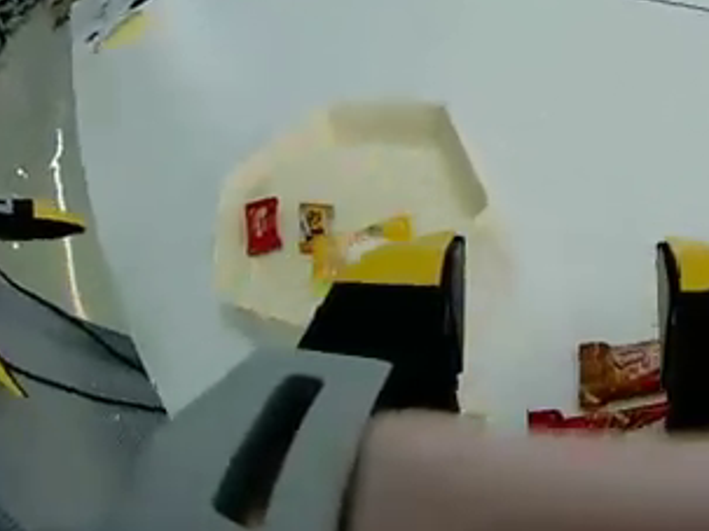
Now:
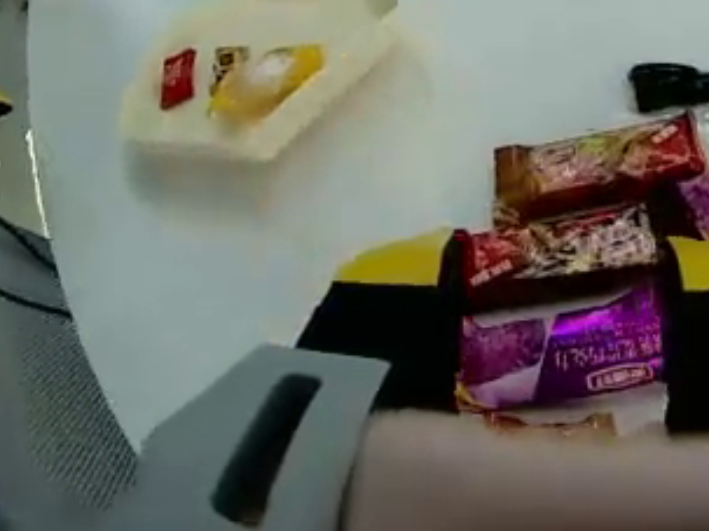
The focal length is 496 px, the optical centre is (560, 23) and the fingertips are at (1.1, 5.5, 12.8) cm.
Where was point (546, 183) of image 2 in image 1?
[624, 378]
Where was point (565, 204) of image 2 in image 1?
[636, 391]
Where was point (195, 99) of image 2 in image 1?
[284, 252]
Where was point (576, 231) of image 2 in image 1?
[646, 418]
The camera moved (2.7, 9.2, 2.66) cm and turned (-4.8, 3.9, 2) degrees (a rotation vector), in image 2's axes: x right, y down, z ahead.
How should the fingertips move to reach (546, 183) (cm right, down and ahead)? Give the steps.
Same point in image 1: (624, 378)
Lens distortion: too large to triangulate
Estimated depth: about 18.0 cm
Right of the camera: about -0.5 cm
Down from the camera: about 6.0 cm
From the fingertips = (right, down, depth) - fingertips = (-0.5, 6.0, 18.0) - (1.1, 5.5, 12.8) = (-1.6, 0.5, 5.2) cm
Between the fingers? no
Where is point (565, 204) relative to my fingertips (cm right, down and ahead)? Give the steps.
Same point in image 1: (636, 391)
Lens distortion: too large to triangulate
Estimated depth: about 17.4 cm
Right of the camera: about 0.2 cm
Down from the camera: about 6.7 cm
From the fingertips = (right, down, depth) - fingertips = (0.2, 6.7, 17.4) - (1.1, 5.5, 12.8) = (-0.9, 1.2, 4.6) cm
Between the fingers? no
